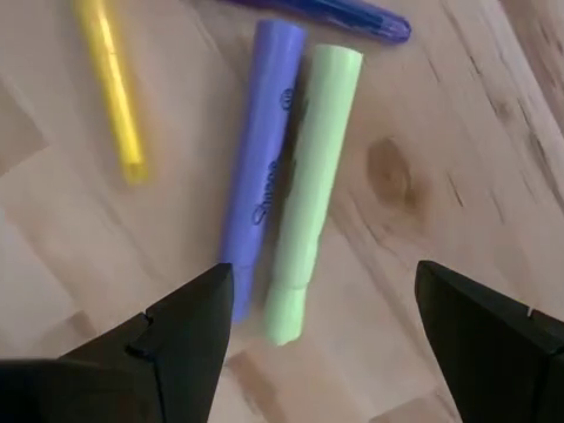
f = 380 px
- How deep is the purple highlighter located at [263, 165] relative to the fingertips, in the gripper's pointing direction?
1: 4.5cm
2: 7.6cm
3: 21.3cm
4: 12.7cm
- 1
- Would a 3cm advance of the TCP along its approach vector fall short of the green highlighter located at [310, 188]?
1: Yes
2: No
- 1
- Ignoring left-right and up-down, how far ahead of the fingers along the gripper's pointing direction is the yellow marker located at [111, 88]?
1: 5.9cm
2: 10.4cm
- 1
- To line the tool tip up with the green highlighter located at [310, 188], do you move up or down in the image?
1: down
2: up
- 2
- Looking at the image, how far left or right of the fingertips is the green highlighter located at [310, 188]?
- Left by 0.4cm.
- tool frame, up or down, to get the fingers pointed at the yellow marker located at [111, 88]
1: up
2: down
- 1
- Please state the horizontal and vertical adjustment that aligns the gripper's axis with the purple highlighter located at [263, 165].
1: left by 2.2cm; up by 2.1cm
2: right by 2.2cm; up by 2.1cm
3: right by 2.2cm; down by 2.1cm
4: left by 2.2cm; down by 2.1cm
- 1
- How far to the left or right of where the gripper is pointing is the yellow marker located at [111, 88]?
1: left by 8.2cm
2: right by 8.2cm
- 1
